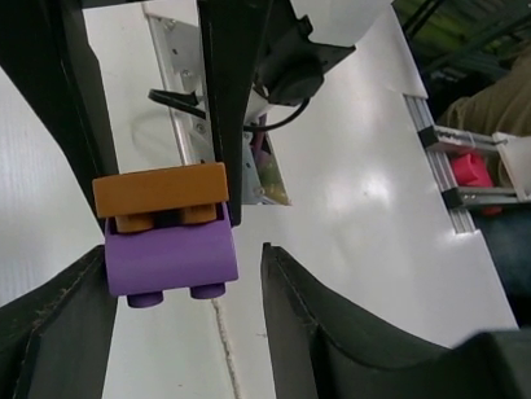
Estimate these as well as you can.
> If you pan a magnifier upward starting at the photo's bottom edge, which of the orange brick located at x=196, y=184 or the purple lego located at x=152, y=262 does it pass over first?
the purple lego
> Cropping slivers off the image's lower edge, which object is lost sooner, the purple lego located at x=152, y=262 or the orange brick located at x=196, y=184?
the purple lego
